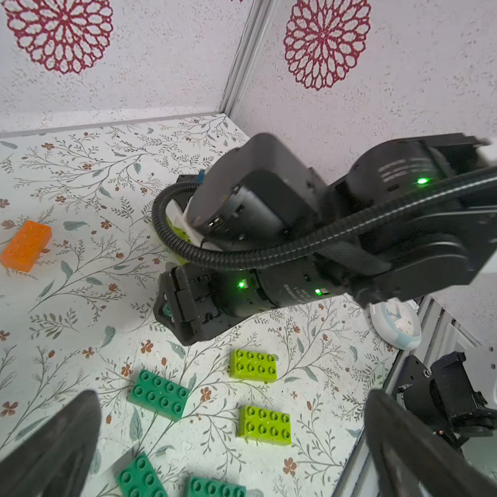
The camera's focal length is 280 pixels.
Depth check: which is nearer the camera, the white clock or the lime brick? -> The lime brick.
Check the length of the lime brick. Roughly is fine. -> About 69 millimeters.
